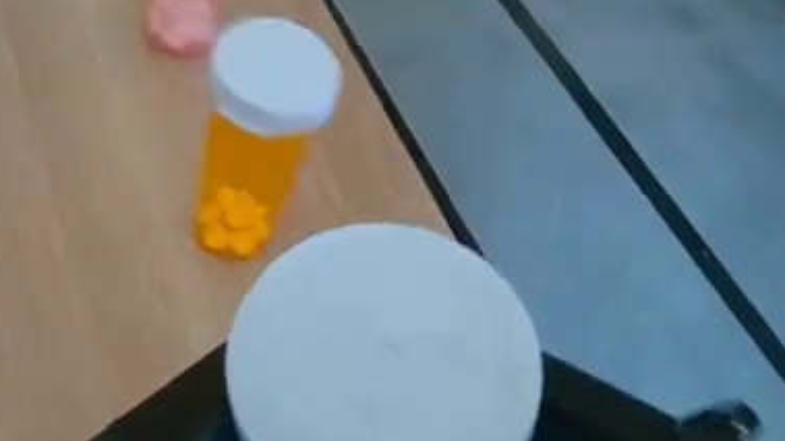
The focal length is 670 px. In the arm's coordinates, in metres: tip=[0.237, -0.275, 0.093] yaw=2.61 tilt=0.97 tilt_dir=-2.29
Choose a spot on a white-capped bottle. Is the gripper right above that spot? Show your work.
White-capped bottle: pixel (378, 384)
Spot straight below the gripper: (379, 385)
Error right in the picture ≈ -0.009 m
Error up in the picture ≈ -0.012 m
Picture right, in the arm's axes = (cos(yaw), sin(yaw)) = (cos(2.61), sin(2.61)) = (-0.862, 0.507)
Picture up, in the arm's axes = (-sin(yaw), cos(yaw)) = (-0.507, -0.862)
Move = error right * picture right + error up * picture up = -0.009 * (-0.862, 0.507) + (-0.012) * (-0.507, -0.862) = (0.014, 0.006) m
Target = tip + move = (0.237, -0.275) + (0.014, 0.006) = (0.251, -0.269) m
Distance to move = sqrt(0.014^2 + 0.006^2) = 0.015 m
Lined up (within 0.02 m)? 0.015 < 0.02, so yes
